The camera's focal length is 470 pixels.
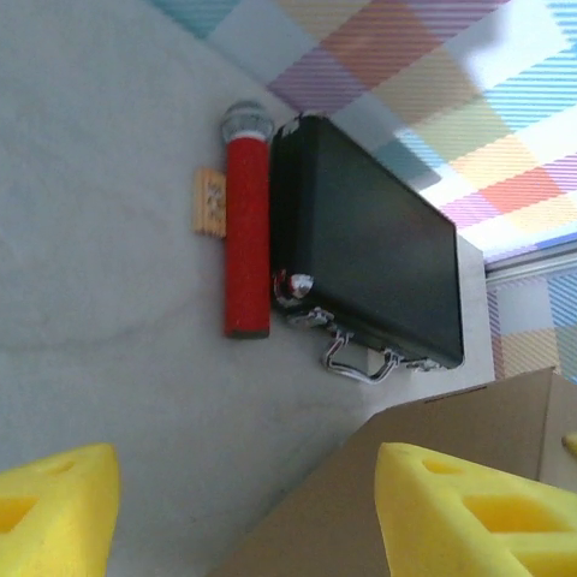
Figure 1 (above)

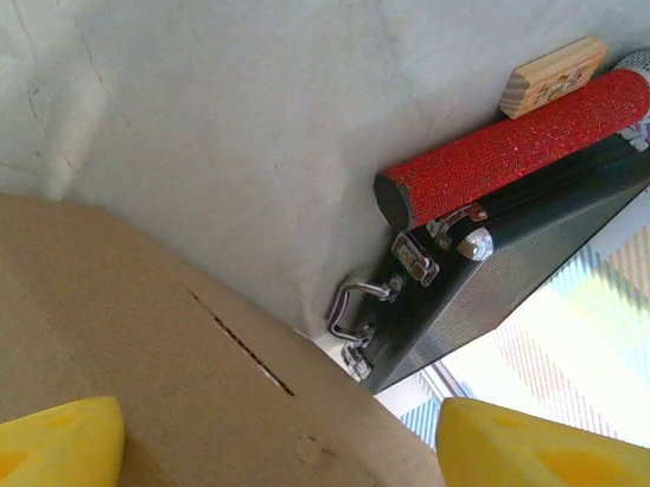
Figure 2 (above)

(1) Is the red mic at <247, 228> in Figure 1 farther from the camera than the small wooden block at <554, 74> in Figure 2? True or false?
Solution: True
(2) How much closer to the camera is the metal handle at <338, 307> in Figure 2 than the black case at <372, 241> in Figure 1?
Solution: 7.1 centimetres
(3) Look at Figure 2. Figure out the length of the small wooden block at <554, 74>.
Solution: About 6.8 centimetres
